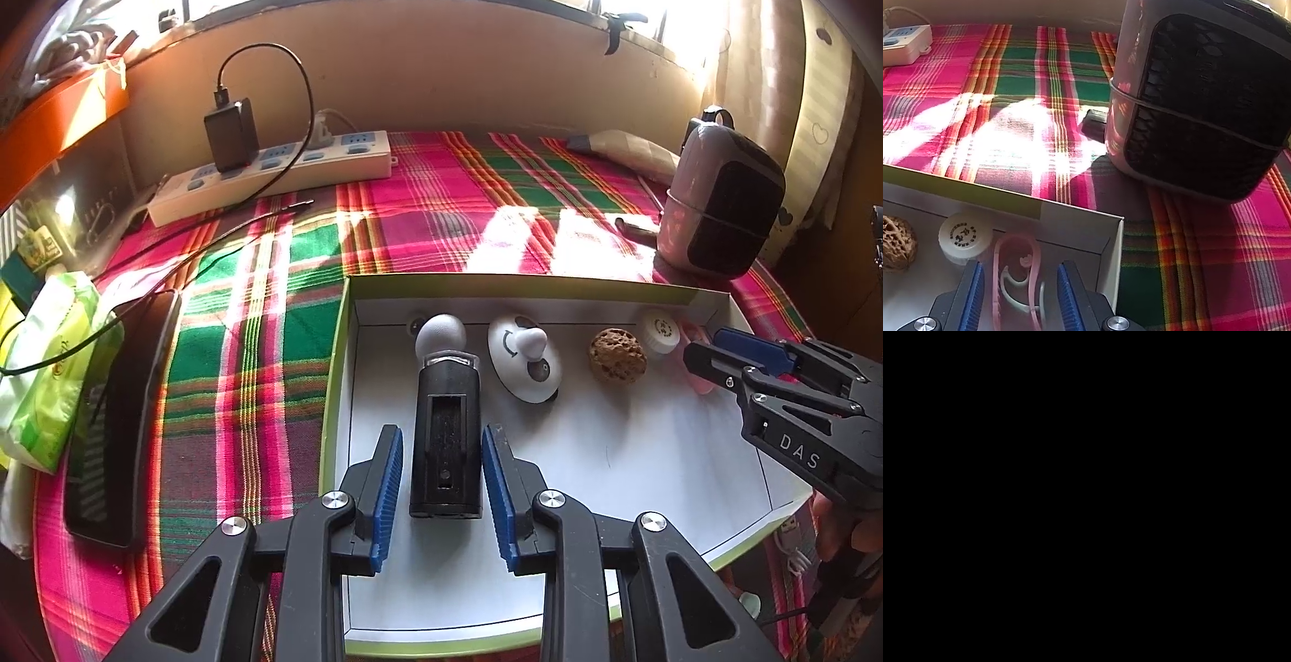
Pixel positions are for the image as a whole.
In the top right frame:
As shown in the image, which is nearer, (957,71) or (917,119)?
(917,119)

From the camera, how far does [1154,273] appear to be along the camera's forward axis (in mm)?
151

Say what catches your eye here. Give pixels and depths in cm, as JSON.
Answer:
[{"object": "walnut", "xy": [889, 241], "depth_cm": 10.6}, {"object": "pink clip", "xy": [1017, 290], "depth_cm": 12.2}, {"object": "small white cap", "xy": [966, 238], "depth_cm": 12.1}]

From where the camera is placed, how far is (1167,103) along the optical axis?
145mm

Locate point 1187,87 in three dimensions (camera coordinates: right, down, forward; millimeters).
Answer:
(52, -40, 138)

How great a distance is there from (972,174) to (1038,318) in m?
0.101

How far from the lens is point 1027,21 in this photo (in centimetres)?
40.6

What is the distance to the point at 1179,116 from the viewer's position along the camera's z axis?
5.85 inches

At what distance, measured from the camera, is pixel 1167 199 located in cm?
18.9

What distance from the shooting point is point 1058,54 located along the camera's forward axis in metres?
0.322

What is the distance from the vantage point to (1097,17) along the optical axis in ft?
1.352

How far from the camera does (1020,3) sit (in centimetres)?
38.6

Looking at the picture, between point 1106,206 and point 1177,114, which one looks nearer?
point 1177,114

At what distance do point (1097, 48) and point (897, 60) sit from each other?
243 millimetres

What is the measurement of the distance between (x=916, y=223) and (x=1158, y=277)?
0.454 ft

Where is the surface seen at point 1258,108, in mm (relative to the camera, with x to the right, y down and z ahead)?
(94, -32, 134)

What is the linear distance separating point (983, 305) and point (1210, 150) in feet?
0.478

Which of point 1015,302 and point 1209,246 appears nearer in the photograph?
point 1015,302
